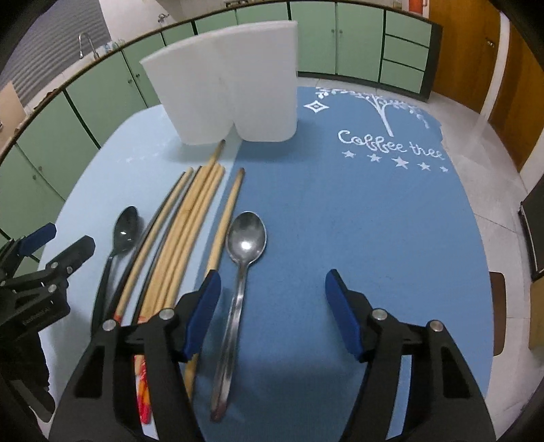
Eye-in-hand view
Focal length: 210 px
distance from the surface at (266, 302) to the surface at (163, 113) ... 35.6 cm
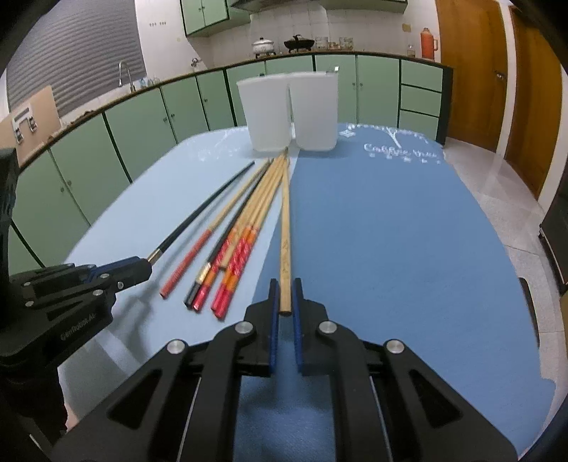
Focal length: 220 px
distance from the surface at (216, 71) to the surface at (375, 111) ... 157.2 cm
